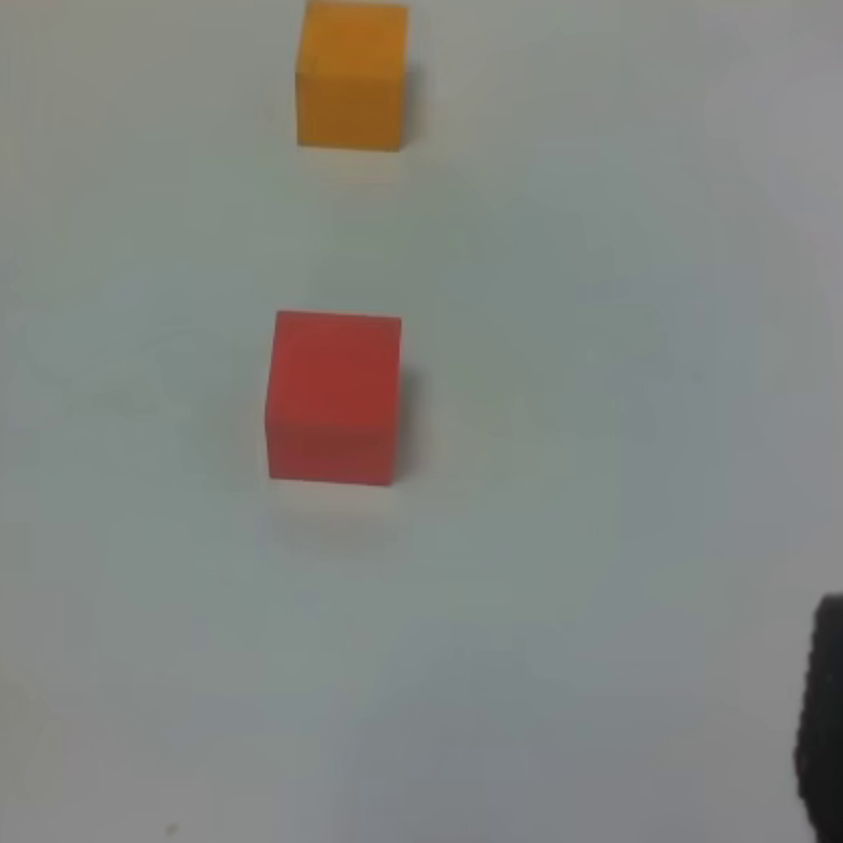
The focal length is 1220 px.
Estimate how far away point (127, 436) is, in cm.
40.8
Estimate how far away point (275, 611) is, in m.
0.373
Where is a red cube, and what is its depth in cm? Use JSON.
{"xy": [336, 396], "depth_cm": 36.8}
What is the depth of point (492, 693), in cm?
35.9
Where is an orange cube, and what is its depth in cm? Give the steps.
Position in the image: (352, 73)
Opposite edges: (346, 147), (355, 3)
Span in pixels = sqrt((355 - 346)^2 + (147 - 3)^2) = 144 px
Actual span ≈ 5.4 cm
Depth = focal length * actual span / span in pixels = 1220 * 5.4 / 144 = 45.8 cm
